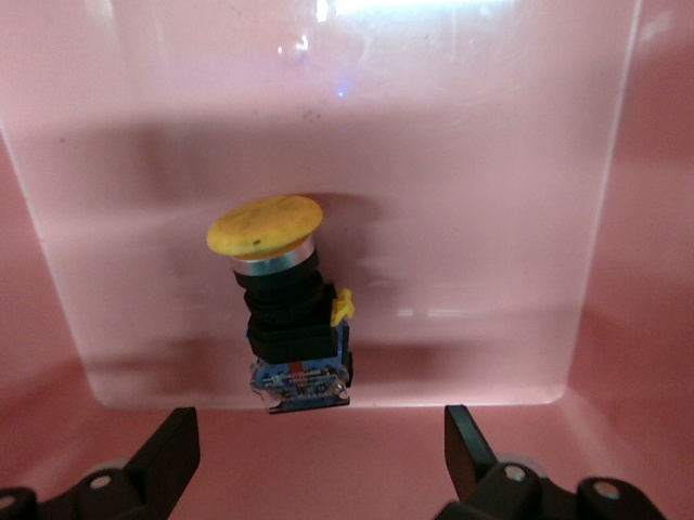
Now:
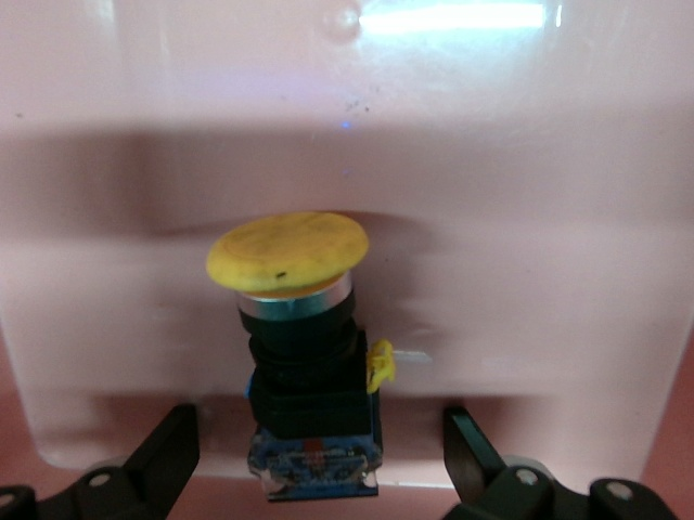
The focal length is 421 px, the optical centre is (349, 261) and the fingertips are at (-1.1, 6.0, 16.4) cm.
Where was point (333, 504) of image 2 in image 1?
[318, 414]
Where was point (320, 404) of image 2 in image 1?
[297, 335]
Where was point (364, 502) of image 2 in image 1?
[342, 412]
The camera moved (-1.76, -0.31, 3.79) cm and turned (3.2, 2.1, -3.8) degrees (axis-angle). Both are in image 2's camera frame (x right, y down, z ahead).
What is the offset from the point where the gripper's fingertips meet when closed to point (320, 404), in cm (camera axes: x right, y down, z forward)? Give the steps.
Same point in image 1: (297, 335)
Lens distortion: small
Corrected for the turn = (297, 335) rotated by (-3.2, -2.1, 3.8) degrees = (275, 356)
Shift in y = 356 - 404 = -48 px
Pixels from centre = 356 - 261 = 95 px
Depth = (focal length * move down - pixels from centre * move ahead) / shift = (421 * (-0.31) - 95 * 3.79) / (-48) = (-130.51 - 360.05) / (-48) = -490.56 / (-48) = 10.2 cm
Right of the camera = (x - centre x) * depth / focal length = (320 - 349) * 10.2 / 421 = -0.7 cm
Down from the camera = (y - centre y) * depth / focal length = (404 - 261) * 10.2 / 421 = 3.5 cm
Offset = (right, down, depth) - fingertips = (-0.7, 3.5, 10.2) - (-1.1, 6.0, 16.4) = (0.4, -2.5, -6.2) cm
Is that point where the fingertips would close? no
